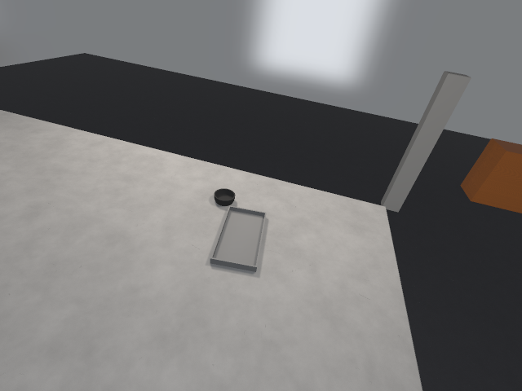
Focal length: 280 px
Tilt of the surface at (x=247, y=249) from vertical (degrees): 90
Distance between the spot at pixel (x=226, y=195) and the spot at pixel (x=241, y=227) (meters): 0.13
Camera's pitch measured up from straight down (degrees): 55
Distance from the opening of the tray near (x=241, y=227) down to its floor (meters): 0.01
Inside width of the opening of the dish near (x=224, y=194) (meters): 0.05
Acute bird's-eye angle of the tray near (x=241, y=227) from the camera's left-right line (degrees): 83
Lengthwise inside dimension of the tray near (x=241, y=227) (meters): 0.17
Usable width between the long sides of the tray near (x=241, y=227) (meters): 0.09
